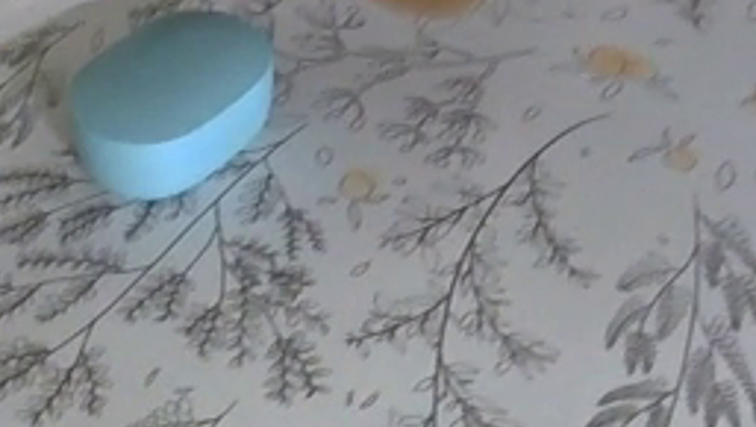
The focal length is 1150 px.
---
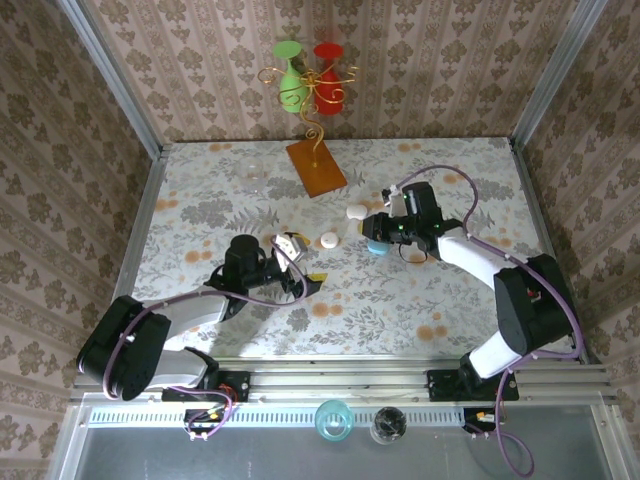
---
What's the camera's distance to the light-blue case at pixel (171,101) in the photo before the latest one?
~29.1 cm
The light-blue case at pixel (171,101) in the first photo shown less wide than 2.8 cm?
Nope
